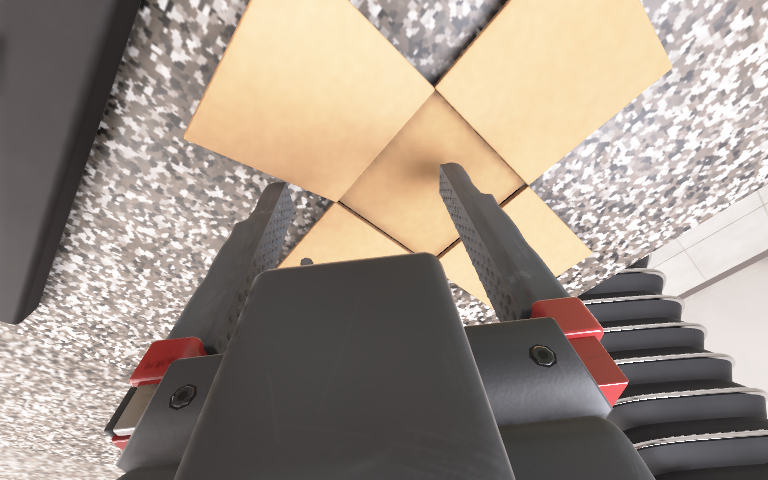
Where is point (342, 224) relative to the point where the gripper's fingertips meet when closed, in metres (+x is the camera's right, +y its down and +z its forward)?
(-0.015, 0.019, 0.024)

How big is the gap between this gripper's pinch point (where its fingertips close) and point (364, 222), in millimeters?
30

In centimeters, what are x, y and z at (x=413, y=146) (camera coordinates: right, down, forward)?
(1.6, -5.0, 16.7)

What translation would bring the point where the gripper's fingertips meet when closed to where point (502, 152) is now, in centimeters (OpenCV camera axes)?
(7.4, -1.9, 0.1)

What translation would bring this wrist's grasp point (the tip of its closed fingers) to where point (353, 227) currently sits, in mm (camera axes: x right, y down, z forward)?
(-9, 21, 26)

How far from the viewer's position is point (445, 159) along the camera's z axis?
172mm

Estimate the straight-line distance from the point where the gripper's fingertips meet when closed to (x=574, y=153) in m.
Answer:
0.12

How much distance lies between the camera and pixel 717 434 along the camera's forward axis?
0.51 meters

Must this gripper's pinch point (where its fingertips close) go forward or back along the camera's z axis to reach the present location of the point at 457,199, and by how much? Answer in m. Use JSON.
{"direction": "back", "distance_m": 0.033}

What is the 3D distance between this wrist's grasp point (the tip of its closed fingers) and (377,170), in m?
0.01

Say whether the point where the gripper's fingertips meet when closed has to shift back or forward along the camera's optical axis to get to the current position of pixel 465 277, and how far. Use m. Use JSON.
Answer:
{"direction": "forward", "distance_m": 0.056}

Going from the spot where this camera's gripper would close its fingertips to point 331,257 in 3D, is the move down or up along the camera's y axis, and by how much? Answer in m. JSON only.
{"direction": "down", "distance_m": 0.040}

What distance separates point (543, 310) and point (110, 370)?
375 millimetres

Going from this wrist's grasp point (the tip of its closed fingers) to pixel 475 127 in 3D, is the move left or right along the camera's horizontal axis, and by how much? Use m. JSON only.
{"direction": "right", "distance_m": 0.057}

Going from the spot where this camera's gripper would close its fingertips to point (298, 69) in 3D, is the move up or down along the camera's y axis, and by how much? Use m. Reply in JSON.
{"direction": "up", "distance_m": 0.038}

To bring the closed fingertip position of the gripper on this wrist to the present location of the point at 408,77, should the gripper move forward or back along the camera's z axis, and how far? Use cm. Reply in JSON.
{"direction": "back", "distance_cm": 2.8}

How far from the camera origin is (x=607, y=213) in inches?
8.11

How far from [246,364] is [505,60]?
15.9 cm

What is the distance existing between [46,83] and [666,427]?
855 millimetres

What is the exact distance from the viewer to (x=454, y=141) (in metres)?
0.17
